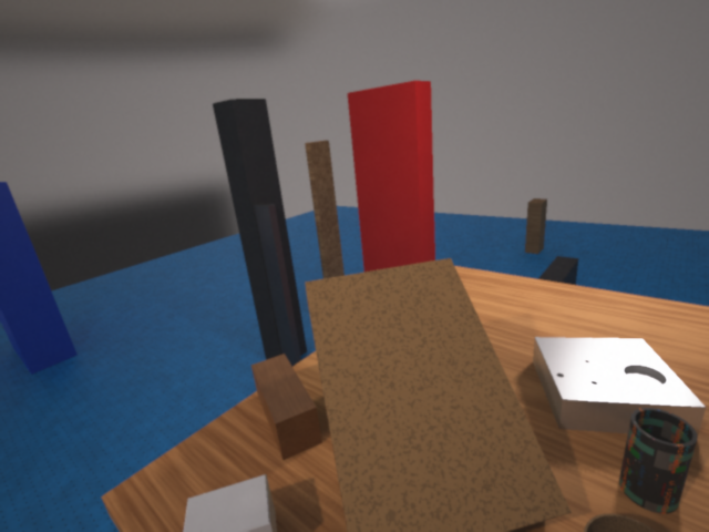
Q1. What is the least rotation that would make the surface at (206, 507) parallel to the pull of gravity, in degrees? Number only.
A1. 90

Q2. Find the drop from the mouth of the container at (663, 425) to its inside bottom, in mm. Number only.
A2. 66

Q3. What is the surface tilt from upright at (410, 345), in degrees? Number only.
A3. 56

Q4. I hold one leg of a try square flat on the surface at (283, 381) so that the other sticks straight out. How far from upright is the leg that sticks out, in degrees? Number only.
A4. 0

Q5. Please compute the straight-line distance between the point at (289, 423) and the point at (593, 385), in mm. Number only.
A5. 310

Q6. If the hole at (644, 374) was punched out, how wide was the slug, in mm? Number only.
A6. 36

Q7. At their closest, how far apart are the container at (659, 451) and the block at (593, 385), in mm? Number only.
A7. 44

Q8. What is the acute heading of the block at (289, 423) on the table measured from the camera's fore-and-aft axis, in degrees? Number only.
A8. 24

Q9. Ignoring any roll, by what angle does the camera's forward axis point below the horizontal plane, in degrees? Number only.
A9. 20

